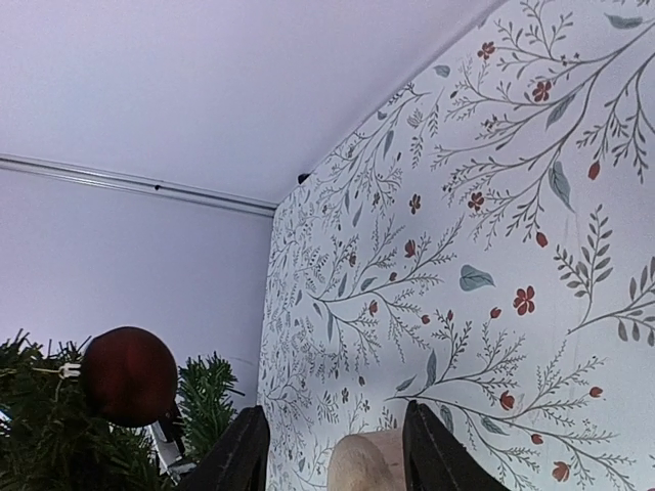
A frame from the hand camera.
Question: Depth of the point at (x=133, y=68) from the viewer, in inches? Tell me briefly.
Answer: The camera is separated from the point at (x=133, y=68) by 14.2 in.

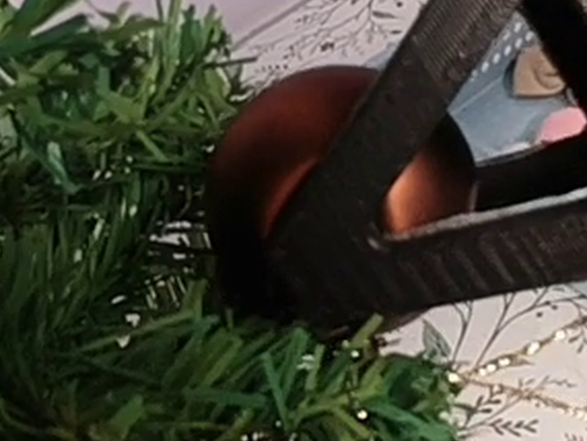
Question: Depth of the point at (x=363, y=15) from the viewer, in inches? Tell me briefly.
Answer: The camera is separated from the point at (x=363, y=15) by 26.2 in.

